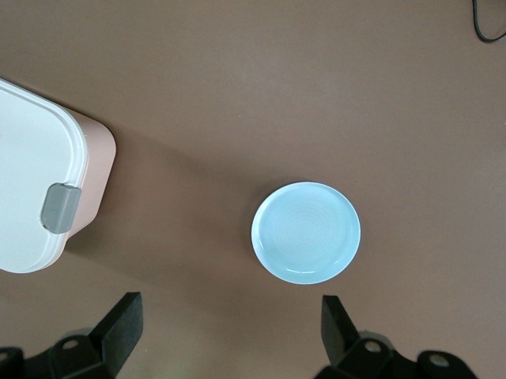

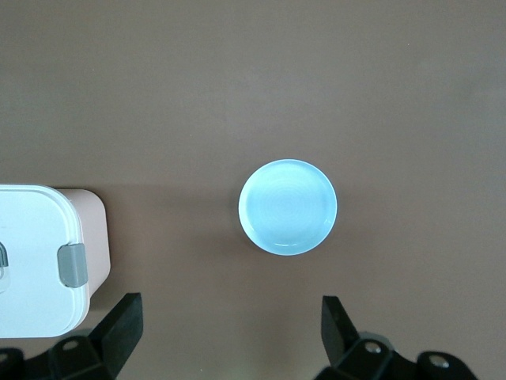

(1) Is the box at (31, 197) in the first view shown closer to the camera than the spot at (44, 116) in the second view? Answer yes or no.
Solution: Yes.
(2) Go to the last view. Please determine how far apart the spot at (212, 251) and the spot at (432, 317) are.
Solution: 47.2 cm.
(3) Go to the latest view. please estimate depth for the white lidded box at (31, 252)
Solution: 44.7 cm.
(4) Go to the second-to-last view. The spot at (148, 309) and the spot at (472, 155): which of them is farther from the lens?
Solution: The spot at (148, 309).
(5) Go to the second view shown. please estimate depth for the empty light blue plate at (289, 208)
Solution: 59.1 cm.
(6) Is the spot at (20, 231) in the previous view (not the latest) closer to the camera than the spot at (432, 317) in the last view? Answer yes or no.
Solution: Yes.
